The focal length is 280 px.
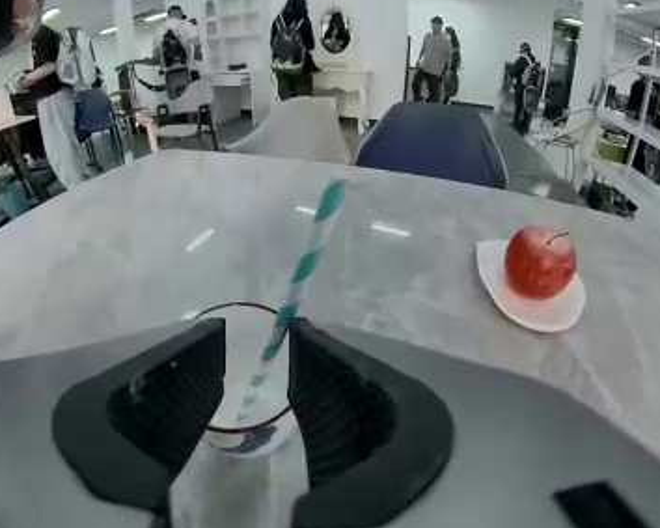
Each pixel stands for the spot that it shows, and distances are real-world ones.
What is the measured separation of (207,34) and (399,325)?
466.3 centimetres

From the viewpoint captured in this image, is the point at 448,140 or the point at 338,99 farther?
the point at 338,99

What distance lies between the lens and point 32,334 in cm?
20.6

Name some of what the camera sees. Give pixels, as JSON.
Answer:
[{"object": "teal-and-white striped straw", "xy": [302, 252]}, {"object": "apple", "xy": [541, 260]}, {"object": "cup", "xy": [239, 506]}]

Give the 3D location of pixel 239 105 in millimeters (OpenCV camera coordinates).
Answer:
(-1383, -2498, 3780)

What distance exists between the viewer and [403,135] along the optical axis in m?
0.77

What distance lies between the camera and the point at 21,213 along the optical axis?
1178 mm

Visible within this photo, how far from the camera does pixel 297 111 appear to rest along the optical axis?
0.96 metres

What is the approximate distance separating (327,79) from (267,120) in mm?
2760

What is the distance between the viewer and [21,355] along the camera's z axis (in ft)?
0.61

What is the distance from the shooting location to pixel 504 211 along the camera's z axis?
0.47m

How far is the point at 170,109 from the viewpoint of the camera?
1.84 m

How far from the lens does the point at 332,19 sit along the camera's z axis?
274.4cm

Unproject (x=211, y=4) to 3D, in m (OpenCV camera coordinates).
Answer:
(-1.545, -3.655, 2.594)

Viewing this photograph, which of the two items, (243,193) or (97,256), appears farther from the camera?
(243,193)

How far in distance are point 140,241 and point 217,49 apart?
14.253 feet

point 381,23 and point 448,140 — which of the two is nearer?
point 448,140

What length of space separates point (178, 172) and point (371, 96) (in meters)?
3.65
